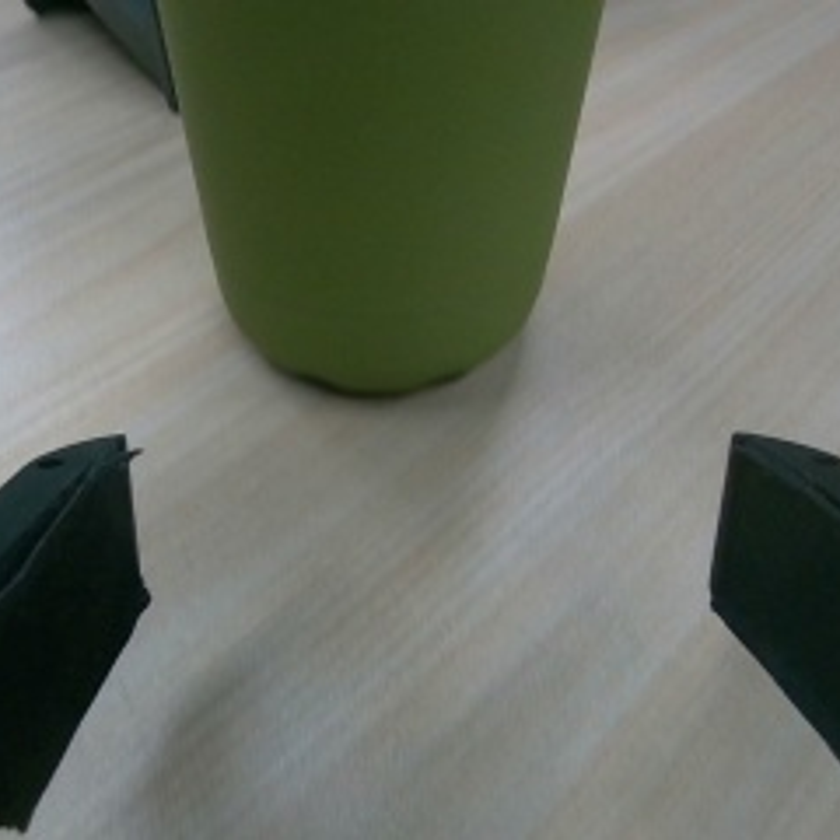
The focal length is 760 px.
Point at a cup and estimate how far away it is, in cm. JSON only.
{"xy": [379, 113], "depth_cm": 11.0}
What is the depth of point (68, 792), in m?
0.11
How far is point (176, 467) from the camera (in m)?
0.15
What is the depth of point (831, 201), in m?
0.20
